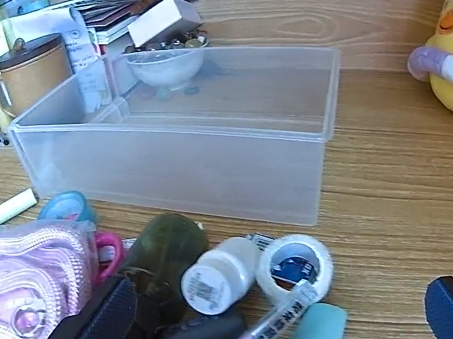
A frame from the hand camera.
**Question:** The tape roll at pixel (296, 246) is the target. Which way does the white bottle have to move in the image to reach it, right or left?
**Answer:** right

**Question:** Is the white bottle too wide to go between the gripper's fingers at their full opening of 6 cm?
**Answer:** Nope.

